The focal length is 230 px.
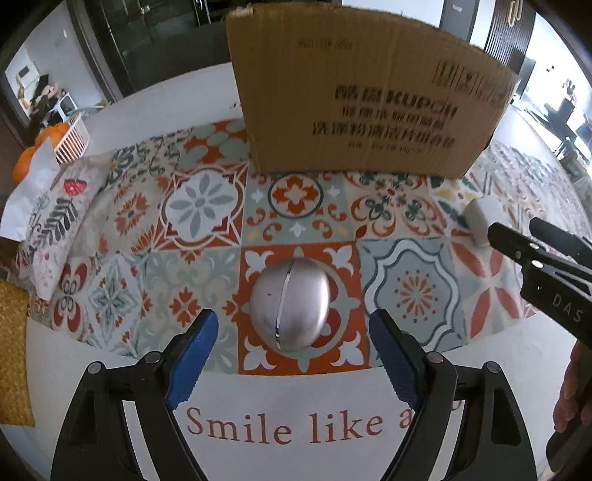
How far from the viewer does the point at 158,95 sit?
343mm

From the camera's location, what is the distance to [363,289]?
0.16 m

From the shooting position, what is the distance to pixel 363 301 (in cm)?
16.0

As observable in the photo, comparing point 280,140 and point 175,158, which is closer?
point 280,140

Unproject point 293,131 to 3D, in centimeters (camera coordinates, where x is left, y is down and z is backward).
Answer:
(0.0, -9.4, -16.0)

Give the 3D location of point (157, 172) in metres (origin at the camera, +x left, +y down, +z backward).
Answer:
(0.165, -0.096, -0.229)

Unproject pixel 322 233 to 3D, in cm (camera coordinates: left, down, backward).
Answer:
(-2.4, -1.5, -18.4)

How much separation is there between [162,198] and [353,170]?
0.659 feet

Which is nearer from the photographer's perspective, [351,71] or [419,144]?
[351,71]

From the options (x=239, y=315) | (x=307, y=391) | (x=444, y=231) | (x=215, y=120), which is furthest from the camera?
(x=215, y=120)

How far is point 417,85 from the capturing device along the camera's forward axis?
0.11m

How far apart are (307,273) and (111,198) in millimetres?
271

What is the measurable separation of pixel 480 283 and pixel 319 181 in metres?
0.18

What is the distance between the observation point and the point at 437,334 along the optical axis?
5.67 inches

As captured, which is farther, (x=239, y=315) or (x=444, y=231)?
(x=444, y=231)

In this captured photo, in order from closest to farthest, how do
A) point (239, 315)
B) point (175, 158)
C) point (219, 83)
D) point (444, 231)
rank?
point (239, 315)
point (444, 231)
point (175, 158)
point (219, 83)

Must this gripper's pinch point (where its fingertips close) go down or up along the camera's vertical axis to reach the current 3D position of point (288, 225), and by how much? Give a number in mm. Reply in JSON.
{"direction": "up", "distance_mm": 56}

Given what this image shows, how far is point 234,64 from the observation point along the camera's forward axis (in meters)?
0.10

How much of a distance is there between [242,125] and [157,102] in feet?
0.88

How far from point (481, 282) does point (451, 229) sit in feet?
0.20

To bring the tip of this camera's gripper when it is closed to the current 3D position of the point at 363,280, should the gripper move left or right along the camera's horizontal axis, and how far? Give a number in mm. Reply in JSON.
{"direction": "right", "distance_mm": 53}

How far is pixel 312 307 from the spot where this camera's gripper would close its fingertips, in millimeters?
13

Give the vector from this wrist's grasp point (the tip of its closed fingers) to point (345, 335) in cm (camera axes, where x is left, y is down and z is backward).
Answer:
(-3.7, 2.4, -2.0)

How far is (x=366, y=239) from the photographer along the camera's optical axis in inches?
7.05

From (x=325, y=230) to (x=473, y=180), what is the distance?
21.1cm

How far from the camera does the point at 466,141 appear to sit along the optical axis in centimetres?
14.8

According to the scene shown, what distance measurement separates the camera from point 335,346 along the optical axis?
0.15 m
